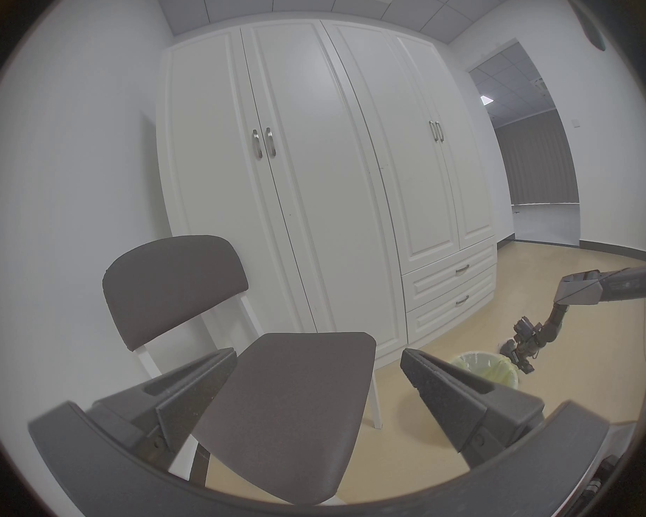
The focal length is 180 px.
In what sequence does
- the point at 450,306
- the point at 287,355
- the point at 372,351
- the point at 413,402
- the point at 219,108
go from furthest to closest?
1. the point at 450,306
2. the point at 413,402
3. the point at 219,108
4. the point at 287,355
5. the point at 372,351

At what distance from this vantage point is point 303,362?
382mm

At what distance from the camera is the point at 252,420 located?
24.2 centimetres

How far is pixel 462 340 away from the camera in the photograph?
0.770m

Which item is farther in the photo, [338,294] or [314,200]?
[338,294]

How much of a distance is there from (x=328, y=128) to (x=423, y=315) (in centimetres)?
90.8

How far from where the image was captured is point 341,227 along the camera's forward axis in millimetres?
649

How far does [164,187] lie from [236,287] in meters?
0.450

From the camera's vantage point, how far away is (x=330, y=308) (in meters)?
0.680

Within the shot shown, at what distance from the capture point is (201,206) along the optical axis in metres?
0.530

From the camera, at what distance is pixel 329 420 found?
22.6 cm

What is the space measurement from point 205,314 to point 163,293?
290 millimetres

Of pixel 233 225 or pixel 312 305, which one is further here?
pixel 312 305

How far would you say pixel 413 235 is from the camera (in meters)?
0.725

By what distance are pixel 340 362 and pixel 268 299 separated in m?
0.359

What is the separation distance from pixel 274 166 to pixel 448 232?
815mm

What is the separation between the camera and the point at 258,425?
0.231m

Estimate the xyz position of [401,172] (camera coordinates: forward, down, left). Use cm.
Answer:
(67.7, -35.5, -32.2)

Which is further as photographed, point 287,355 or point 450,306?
point 450,306

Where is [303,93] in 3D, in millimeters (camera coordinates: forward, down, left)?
(549, -628, 70)

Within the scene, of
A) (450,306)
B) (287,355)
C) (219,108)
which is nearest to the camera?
(287,355)

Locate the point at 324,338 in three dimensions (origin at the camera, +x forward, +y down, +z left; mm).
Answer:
(461, 212, -5)

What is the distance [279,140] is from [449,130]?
2.822ft
